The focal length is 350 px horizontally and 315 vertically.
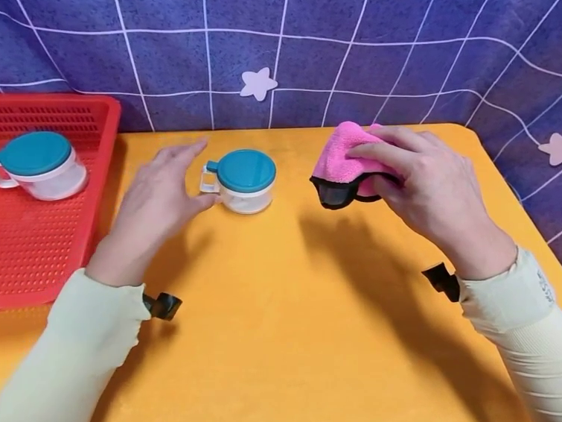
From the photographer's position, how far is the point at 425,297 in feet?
1.628

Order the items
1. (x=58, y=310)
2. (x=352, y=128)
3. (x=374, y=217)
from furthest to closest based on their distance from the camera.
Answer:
1. (x=374, y=217)
2. (x=352, y=128)
3. (x=58, y=310)

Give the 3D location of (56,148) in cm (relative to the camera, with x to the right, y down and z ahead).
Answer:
(-30.5, -9.4, 49.2)

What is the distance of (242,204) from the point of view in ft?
1.837

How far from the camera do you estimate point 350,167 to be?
14.15 inches

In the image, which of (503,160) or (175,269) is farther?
(503,160)

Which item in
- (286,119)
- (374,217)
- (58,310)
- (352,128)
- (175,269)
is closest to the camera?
(58,310)

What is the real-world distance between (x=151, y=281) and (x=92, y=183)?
15.9 centimetres

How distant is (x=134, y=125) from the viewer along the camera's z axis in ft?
2.033

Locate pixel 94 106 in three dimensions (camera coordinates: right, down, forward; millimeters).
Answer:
(-285, -177, 549)

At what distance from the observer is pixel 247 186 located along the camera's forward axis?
48.6 cm

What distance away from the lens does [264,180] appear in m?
0.495

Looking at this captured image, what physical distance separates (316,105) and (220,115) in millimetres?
174

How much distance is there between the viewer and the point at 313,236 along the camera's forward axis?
1.772 ft

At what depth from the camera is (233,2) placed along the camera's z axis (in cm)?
45.0

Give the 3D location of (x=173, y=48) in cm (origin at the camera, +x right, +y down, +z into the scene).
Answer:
(-15.0, -25.3, 49.2)

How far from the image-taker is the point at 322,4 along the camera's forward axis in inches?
17.72

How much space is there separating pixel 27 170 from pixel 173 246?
217 mm

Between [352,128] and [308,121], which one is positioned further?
[308,121]

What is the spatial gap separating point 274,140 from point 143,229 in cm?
36.7

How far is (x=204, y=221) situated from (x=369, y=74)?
0.373 metres

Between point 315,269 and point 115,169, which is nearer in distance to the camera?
point 315,269

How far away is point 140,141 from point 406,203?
1.604 ft
